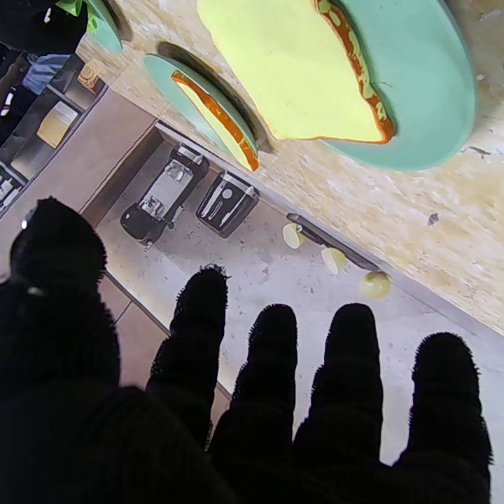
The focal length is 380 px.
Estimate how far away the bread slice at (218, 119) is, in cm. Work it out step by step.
True size ~ 13.8 cm
Opposite edges: (181, 72), (257, 168)
Size in the image = sqrt((257 - 181)**2 + (168 - 72)**2) = 122 px
Depth = focal length * true size / size in the image = 380 * 13.8 / 122 = 43.0 cm
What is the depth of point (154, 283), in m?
0.73
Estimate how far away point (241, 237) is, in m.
0.70
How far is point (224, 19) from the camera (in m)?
0.24
